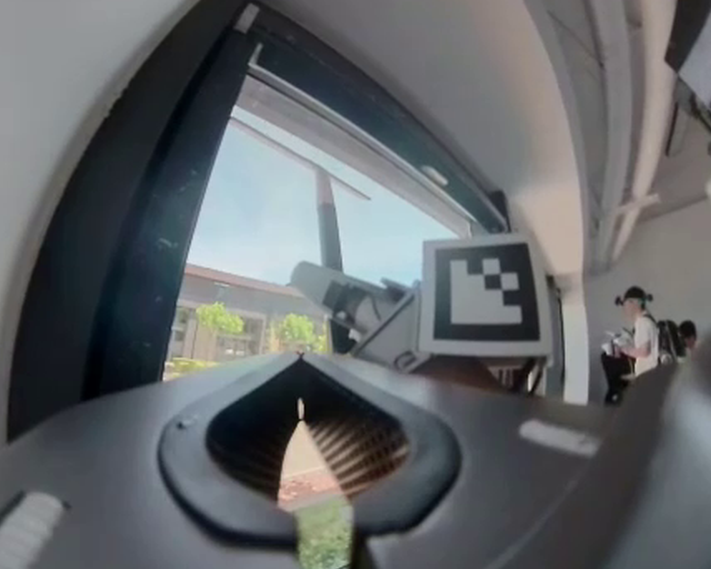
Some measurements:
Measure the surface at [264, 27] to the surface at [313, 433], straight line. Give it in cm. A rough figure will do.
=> 37 centimeters
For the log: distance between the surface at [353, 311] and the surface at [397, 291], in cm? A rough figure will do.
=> 4 centimeters
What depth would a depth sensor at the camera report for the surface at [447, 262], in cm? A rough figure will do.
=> 15 centimeters
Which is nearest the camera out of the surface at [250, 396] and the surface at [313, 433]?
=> The surface at [250, 396]
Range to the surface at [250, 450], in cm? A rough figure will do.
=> 8 centimeters
